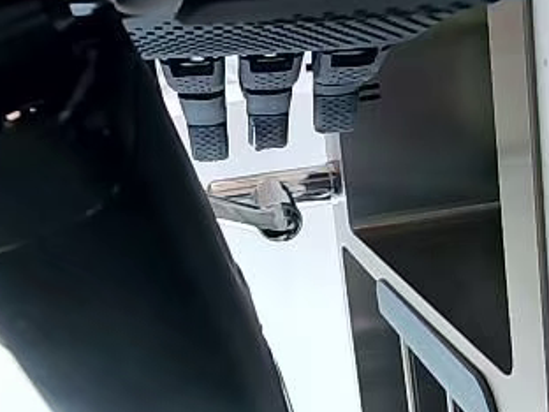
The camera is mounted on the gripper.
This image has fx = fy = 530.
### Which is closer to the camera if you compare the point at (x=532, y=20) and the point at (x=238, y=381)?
point at (x=238, y=381)

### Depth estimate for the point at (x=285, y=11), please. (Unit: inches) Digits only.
2.5

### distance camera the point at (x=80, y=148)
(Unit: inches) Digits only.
2.0

